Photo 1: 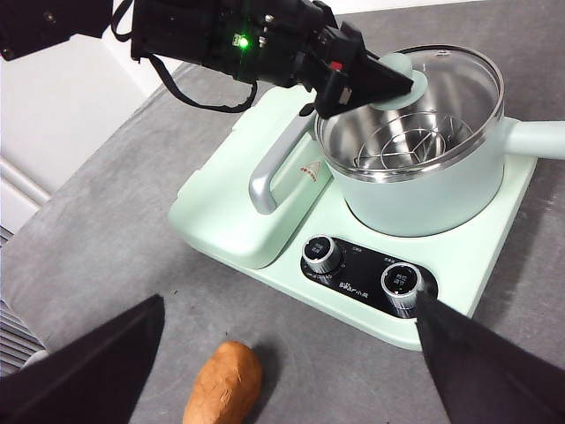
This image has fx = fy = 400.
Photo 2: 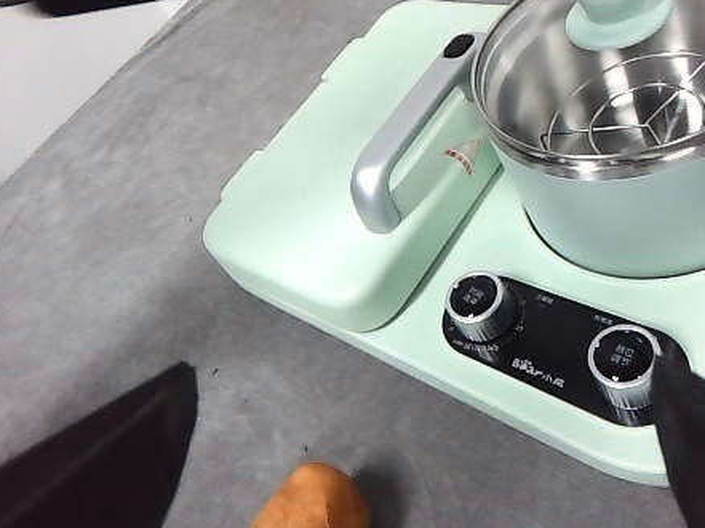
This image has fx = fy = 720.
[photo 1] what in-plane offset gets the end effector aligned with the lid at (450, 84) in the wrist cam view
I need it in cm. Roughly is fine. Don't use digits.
Right: fourteen centimetres and up: five centimetres.
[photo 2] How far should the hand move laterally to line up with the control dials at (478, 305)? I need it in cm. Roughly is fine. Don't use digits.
Right: three centimetres.
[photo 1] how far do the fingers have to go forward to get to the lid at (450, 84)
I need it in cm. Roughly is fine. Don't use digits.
Twenty-six centimetres.
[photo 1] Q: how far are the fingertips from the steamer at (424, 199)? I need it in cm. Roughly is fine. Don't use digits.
Twenty-three centimetres.
